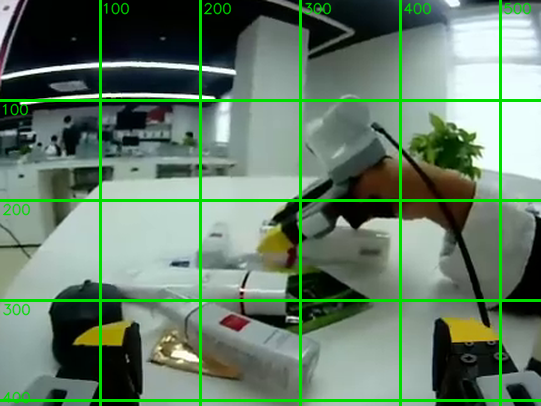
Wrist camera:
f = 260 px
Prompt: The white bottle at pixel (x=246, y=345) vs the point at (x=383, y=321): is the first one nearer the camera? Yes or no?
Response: yes

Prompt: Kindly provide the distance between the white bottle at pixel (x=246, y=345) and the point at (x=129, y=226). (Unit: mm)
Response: approximately 366 millimetres

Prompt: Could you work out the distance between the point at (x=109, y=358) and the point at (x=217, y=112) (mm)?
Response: approximately 5949 millimetres

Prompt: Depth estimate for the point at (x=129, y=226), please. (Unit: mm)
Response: approximately 413 millimetres

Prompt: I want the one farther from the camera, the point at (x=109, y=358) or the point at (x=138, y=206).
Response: the point at (x=138, y=206)

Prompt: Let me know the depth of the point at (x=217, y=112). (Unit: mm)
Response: approximately 5538 millimetres

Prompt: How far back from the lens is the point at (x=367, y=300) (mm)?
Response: approximately 223 millimetres

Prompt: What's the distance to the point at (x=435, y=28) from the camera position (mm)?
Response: approximately 2083 millimetres

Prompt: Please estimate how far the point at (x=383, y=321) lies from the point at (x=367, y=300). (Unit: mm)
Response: approximately 30 millimetres

